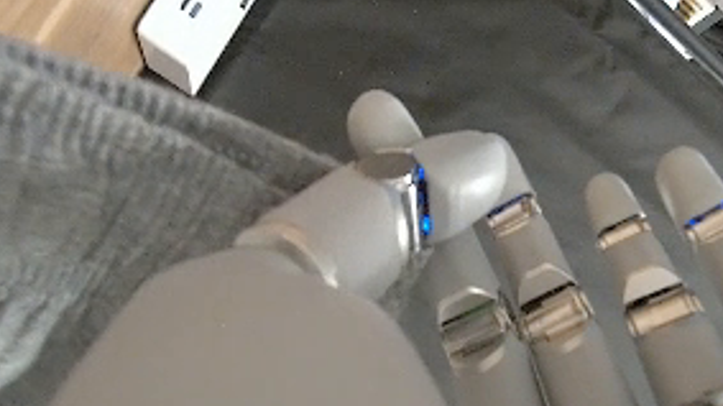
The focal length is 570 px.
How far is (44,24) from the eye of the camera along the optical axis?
37.4 cm

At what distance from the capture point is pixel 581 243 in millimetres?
592

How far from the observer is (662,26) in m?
0.634

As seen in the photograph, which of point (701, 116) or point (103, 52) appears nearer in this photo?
point (103, 52)

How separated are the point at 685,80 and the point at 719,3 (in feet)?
2.785

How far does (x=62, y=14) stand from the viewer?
38.7cm

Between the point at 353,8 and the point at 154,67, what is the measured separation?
18.9 cm

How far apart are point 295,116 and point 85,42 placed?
0.181 m

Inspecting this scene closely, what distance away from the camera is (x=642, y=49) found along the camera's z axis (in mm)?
628

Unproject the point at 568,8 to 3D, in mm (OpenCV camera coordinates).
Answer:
(226, -188, 620)

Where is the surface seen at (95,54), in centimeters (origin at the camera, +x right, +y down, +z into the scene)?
(-17.9, -8.9, 45.4)

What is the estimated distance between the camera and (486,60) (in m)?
0.601

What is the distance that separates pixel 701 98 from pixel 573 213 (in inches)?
8.22

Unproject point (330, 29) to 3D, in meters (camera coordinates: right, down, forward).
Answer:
(-0.022, -0.146, 0.584)

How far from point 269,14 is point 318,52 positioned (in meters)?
0.051

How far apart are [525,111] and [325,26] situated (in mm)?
212

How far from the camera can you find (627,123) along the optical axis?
616 millimetres

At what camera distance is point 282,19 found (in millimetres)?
579

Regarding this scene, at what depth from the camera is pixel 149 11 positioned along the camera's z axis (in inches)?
19.04
